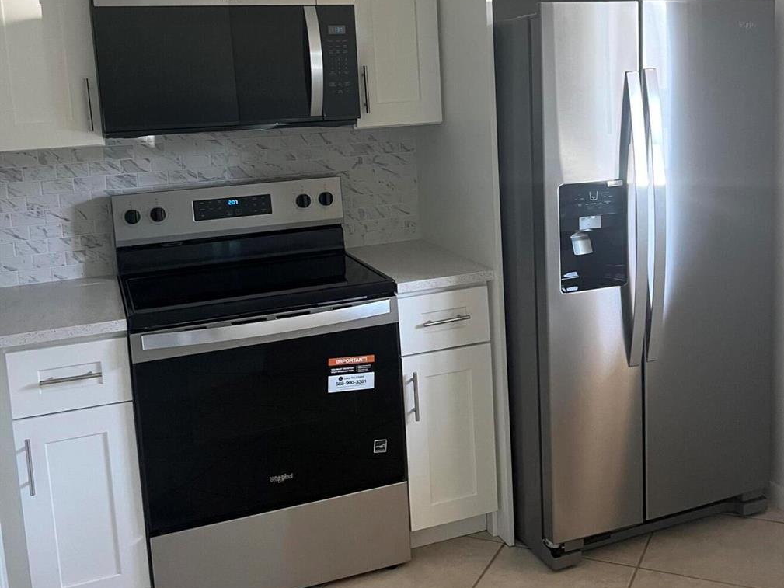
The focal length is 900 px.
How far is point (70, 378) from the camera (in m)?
2.361
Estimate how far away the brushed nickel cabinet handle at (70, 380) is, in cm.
236.8
